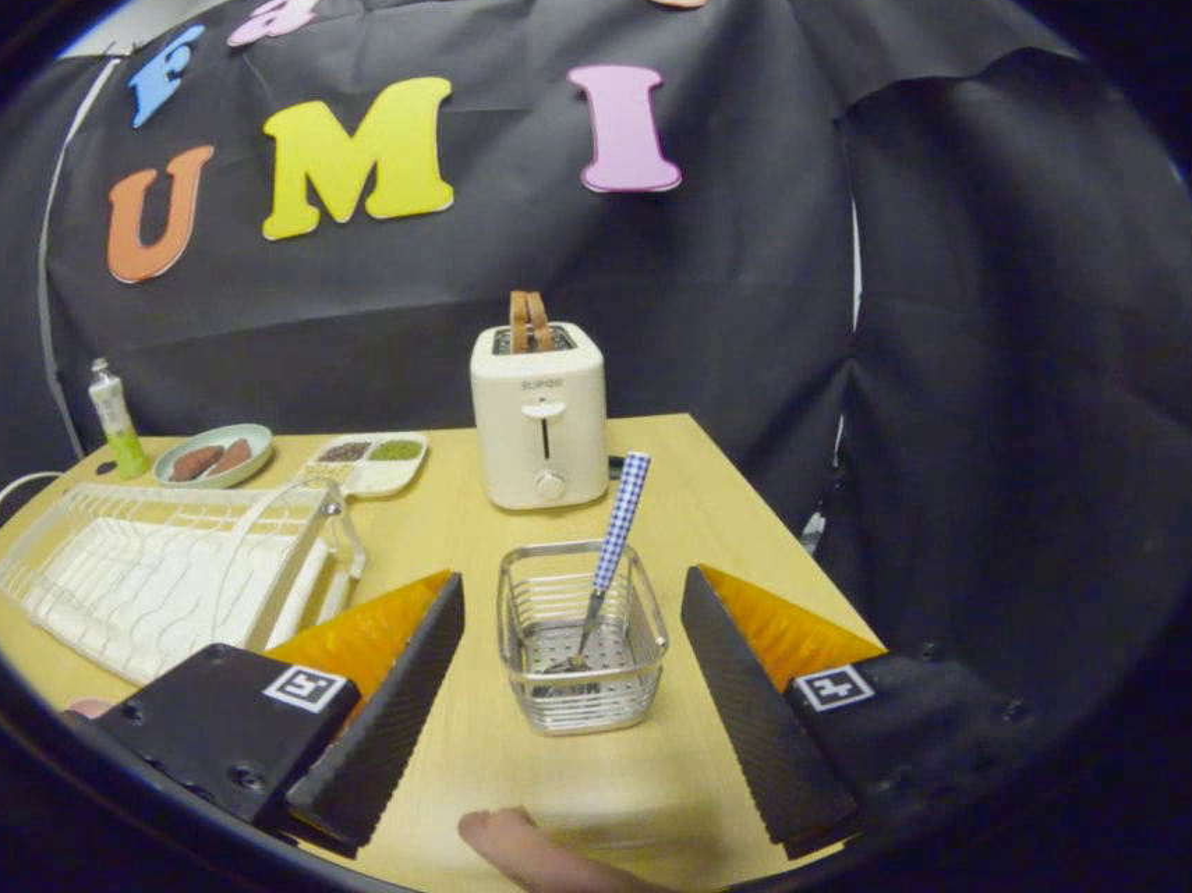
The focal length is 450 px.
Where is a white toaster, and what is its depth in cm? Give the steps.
Position in the image: (538, 389)
Edge pixels: (476, 422), (605, 409)
Size in the image = √((605 - 476)² + (422 - 409)²) = 130 px
True size ≈ 11.4 cm
Depth = focal length · true size / size in the image = 450 · 11.4 / 130 = 39.5 cm
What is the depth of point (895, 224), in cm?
57.3
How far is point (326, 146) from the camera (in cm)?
55.5
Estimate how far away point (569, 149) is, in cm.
62.2
